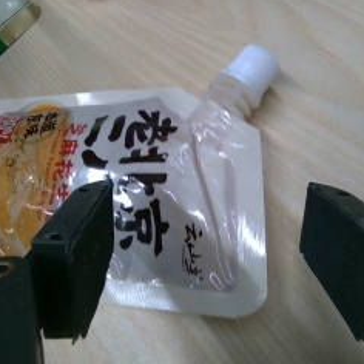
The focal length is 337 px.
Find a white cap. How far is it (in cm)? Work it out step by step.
Location: (250, 70)
Endpoints: (237, 54), (270, 82)
Size in pixels = sqrt((270 - 237)**2 + (82 - 54)**2) = 43 px
Real size ~ 1.7 cm
Depth = focal length * real size / size in pixels = 337 * 1.7 / 43 = 13.3 cm
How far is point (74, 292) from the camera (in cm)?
6.7
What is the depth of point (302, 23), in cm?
14.7
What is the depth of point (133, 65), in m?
0.165
